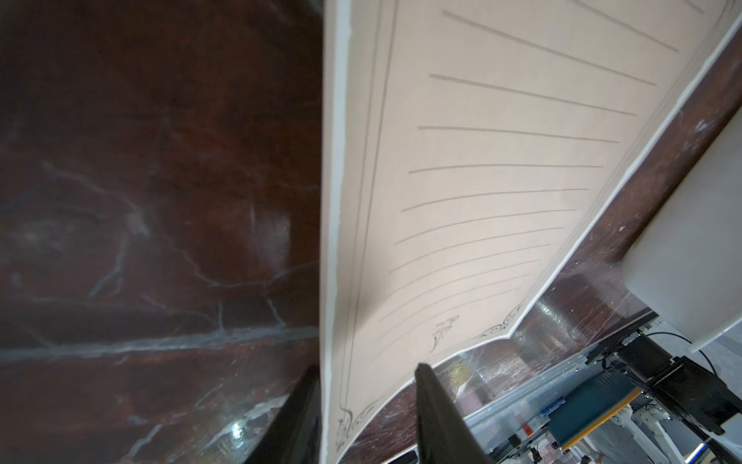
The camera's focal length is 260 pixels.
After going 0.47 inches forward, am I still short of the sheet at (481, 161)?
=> yes
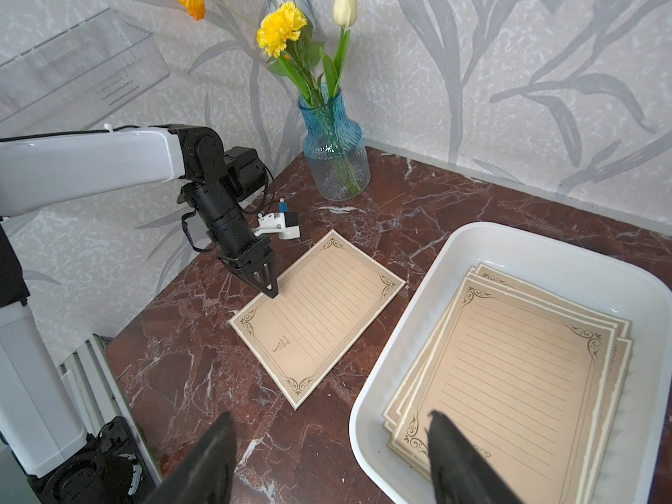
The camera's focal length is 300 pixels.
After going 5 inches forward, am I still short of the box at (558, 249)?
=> yes
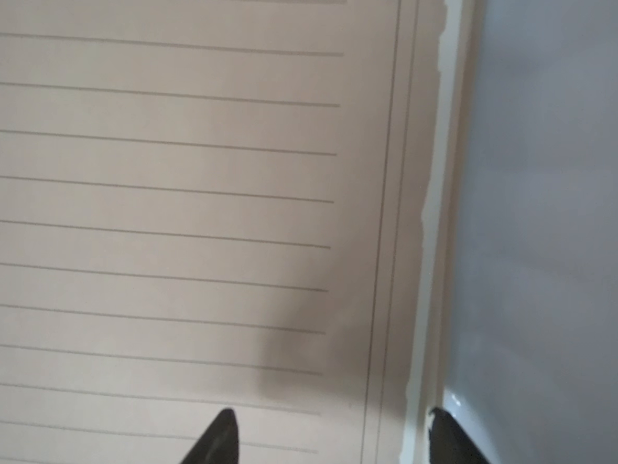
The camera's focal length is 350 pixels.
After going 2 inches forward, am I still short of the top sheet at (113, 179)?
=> no
